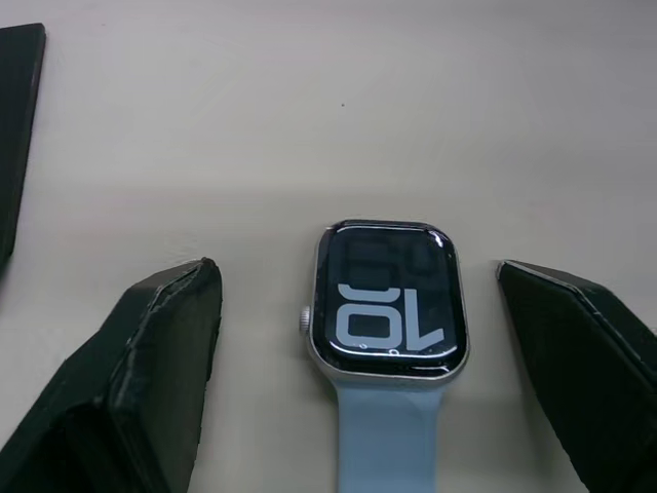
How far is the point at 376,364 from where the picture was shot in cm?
8.0

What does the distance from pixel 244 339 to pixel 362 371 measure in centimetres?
3.1

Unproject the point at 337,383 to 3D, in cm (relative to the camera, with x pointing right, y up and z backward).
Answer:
(0.2, -2.7, -7.8)

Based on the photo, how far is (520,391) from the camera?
0.307 ft

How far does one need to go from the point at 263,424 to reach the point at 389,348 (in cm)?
3.3

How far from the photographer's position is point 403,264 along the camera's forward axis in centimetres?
9.2

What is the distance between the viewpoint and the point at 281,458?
8.6cm

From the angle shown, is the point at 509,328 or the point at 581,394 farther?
the point at 509,328

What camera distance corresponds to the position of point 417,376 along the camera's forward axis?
82 mm

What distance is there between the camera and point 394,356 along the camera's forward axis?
0.267ft

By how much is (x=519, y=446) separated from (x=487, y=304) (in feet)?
0.108

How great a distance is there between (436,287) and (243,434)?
53 mm

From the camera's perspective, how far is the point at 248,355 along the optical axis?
0.094 metres

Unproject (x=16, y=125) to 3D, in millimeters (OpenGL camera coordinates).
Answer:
(-91, 35, -118)

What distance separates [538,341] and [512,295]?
0.041ft

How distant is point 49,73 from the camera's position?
5.25 inches

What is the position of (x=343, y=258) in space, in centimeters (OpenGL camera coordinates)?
(0.4, -0.3, -9.4)

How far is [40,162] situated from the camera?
0.117 m
